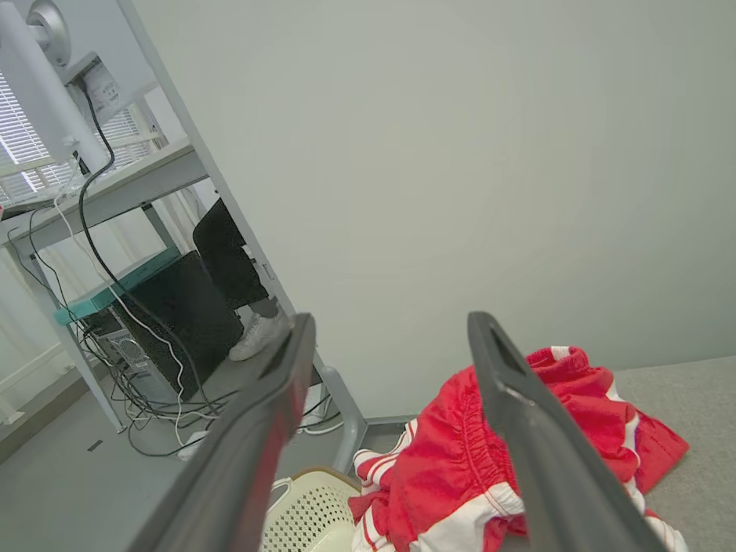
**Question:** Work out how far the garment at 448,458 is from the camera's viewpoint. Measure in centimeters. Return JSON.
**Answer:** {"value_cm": 27.6}

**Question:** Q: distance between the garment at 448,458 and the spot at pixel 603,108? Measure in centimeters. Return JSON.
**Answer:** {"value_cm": 49.0}

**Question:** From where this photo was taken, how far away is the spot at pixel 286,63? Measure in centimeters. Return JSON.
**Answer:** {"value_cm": 60.9}

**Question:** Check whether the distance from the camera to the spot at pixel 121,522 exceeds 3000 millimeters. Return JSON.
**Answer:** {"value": false}

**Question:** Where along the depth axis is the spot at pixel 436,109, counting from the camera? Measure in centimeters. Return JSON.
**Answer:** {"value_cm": 56.4}

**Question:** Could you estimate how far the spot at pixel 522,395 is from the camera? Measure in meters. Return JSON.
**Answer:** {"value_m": 0.071}

